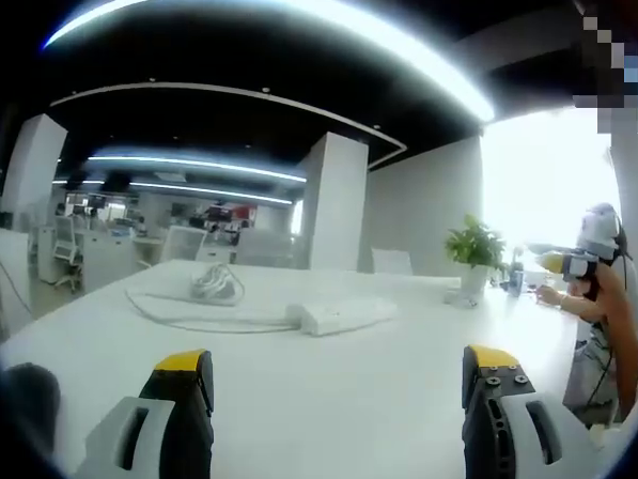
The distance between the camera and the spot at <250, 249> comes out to 131 cm.
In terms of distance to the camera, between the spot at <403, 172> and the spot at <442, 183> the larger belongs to the spot at <403, 172>.
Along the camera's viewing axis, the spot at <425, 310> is 48 cm out.
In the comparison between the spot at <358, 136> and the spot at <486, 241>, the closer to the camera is the spot at <486, 241>.
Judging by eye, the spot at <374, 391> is 17 cm from the camera.
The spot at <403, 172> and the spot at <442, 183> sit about 95 cm from each other.
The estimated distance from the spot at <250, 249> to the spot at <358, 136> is 264 cm.
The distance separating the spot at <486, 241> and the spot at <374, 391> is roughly 100 cm.
